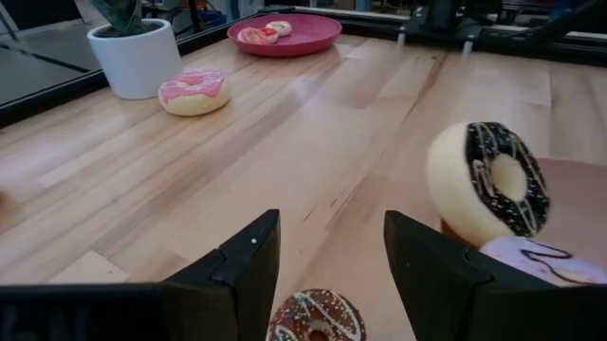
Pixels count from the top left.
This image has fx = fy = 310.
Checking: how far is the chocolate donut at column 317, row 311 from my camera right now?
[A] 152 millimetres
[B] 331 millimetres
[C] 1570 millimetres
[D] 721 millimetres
[A]

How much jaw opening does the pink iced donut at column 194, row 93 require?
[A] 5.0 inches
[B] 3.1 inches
[B]

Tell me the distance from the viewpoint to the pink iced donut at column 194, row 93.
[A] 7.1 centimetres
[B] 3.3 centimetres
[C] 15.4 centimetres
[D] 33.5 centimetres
[D]

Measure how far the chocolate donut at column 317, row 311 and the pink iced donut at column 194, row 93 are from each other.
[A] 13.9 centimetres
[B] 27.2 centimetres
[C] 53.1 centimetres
[B]

